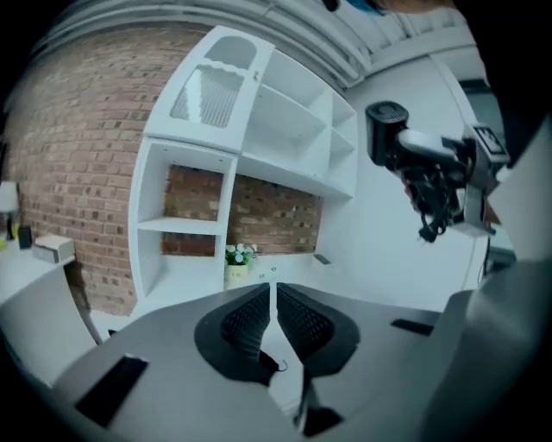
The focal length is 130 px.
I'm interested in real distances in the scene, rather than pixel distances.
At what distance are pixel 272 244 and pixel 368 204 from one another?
64.0 centimetres

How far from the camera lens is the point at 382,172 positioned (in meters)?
0.59

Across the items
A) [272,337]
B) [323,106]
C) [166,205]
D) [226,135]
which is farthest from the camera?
[323,106]

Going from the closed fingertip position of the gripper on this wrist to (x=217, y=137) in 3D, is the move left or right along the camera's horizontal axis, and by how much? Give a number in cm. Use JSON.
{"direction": "left", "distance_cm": 17.8}

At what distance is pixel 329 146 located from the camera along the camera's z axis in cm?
58.6

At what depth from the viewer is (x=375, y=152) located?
18.5 centimetres

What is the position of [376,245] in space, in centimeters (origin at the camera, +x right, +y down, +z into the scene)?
(54.5, 14.3, 59.5)

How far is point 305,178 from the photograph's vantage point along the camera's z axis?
0.55 meters

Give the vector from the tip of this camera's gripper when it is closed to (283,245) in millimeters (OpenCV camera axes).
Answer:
(46, 131, 783)

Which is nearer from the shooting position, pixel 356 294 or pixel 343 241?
pixel 356 294

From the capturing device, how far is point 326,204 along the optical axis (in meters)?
0.92

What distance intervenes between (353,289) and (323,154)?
766 millimetres

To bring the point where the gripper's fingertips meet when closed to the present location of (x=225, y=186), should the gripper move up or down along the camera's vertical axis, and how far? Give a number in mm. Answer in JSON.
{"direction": "up", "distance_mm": 169}

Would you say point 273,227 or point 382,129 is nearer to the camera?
point 382,129

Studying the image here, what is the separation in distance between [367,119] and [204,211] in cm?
71.1

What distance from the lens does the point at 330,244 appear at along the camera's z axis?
0.85 m

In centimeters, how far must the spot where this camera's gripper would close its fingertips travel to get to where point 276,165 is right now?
42.5

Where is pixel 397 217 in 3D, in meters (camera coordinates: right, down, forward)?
(0.618, -0.010, 0.521)

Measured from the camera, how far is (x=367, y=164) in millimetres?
668

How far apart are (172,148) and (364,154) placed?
3.183 feet

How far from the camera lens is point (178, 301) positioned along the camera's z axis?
0.33 m

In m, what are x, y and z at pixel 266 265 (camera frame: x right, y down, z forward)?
(-0.044, 0.236, 0.640)

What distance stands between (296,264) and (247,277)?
1.225 feet

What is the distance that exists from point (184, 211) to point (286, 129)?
28.29 inches

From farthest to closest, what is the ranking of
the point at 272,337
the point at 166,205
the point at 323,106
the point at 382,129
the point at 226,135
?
1. the point at 323,106
2. the point at 166,205
3. the point at 226,135
4. the point at 272,337
5. the point at 382,129

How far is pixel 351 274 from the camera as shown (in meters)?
0.69

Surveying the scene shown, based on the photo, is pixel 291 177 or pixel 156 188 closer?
pixel 156 188
